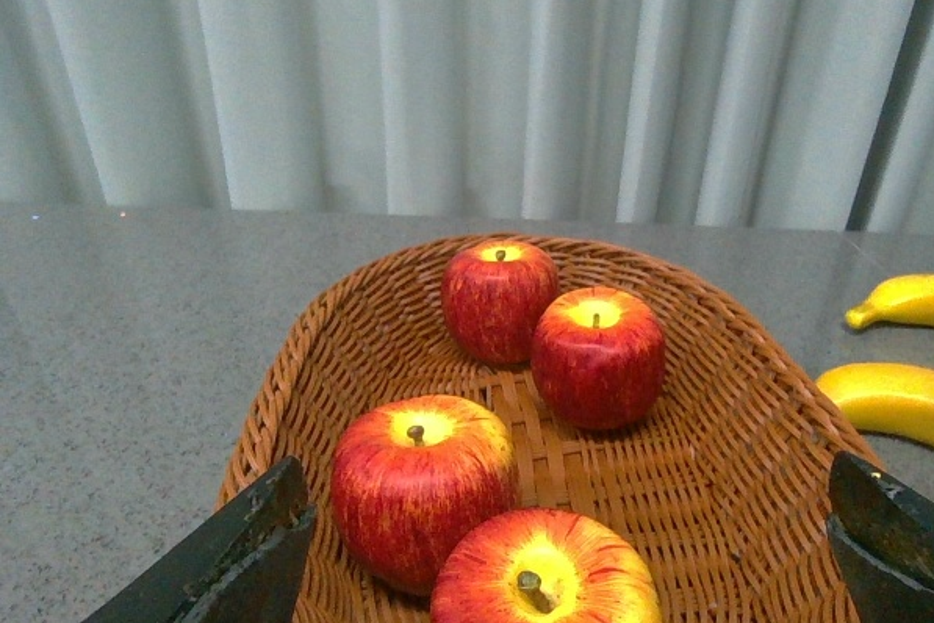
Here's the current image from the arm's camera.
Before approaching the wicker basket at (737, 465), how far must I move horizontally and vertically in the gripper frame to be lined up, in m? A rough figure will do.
It's 0.10 meters right and 0.13 meters down.
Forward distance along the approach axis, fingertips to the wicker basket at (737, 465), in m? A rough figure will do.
The wicker basket at (737, 465) is 0.14 meters ahead.
